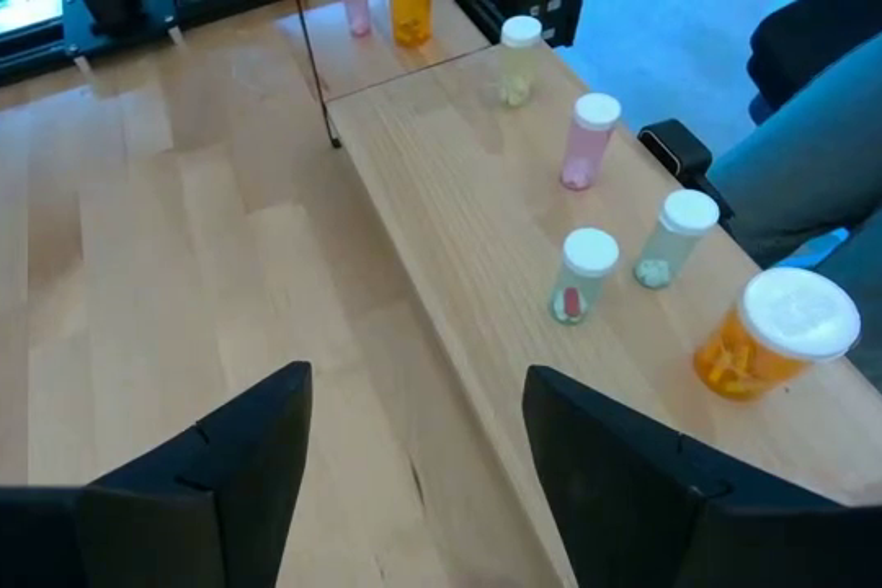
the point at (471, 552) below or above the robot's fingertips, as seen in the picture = below
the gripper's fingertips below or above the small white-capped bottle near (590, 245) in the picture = below
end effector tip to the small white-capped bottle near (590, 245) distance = 0.193 m
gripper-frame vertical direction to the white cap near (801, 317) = down
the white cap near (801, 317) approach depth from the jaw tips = 0.117 m
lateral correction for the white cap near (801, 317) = right by 0.178 m
